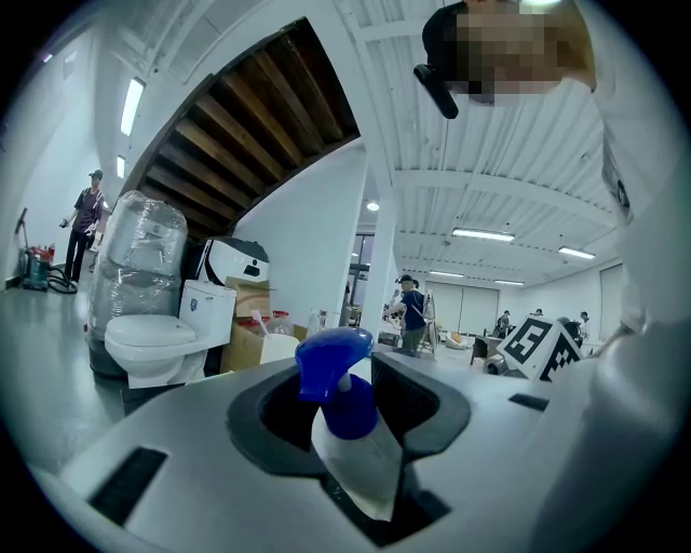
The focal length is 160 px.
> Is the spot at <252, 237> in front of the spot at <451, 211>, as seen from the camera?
Yes.
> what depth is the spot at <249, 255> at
Estimated at 4.0 ft.
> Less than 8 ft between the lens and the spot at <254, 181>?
Yes.
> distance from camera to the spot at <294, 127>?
Somewhere near 4.0 ft.
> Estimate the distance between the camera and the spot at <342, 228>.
Somewhere near 4.6 ft.
